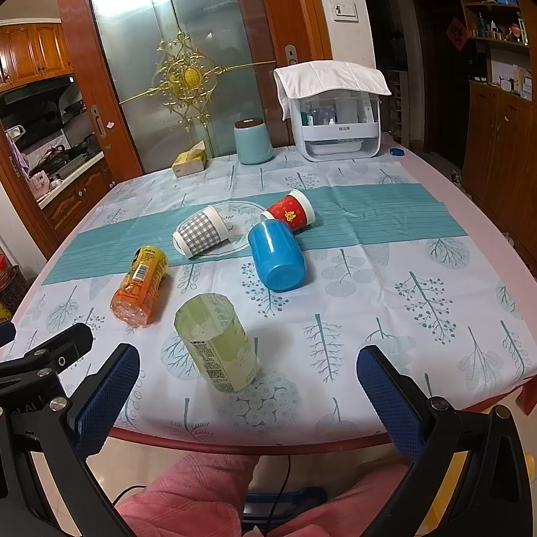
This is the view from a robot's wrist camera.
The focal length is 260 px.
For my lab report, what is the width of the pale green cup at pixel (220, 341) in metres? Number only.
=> 0.057
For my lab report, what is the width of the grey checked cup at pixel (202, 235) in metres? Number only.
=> 0.091
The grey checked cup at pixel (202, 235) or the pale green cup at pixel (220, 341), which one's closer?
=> pale green cup
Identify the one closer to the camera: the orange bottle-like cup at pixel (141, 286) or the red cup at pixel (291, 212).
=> orange bottle-like cup
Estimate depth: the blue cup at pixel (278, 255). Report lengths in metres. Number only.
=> 0.362
